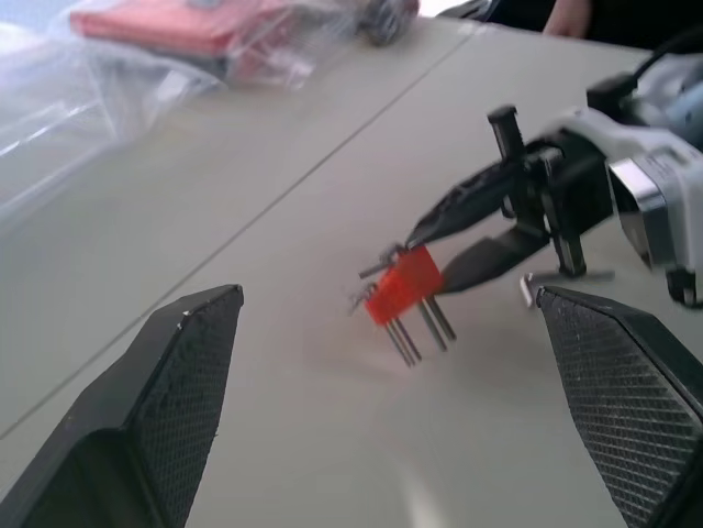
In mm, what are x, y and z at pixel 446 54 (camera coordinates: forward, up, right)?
(576, 286, 126)

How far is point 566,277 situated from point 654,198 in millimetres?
129

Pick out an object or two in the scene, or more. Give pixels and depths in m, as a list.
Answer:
- loose hex key [527, 289]: 0.269 m

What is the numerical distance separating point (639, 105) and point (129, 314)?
302mm

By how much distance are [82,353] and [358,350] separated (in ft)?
0.52

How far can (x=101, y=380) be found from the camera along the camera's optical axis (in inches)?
2.44

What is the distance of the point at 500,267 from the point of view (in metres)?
0.22

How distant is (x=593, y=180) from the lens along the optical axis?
200mm

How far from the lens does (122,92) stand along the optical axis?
15.33 inches

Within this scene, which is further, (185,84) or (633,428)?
(185,84)

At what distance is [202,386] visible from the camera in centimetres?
7.6

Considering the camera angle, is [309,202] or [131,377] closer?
[131,377]

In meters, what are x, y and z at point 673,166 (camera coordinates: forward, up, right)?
(0.159, 0.038, 0.119)

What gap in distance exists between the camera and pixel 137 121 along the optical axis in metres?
0.40

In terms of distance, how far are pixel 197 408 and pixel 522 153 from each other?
0.20 meters

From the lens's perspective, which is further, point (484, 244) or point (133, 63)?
point (133, 63)

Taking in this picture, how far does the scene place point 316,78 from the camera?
0.51m

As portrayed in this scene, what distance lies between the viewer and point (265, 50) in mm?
468
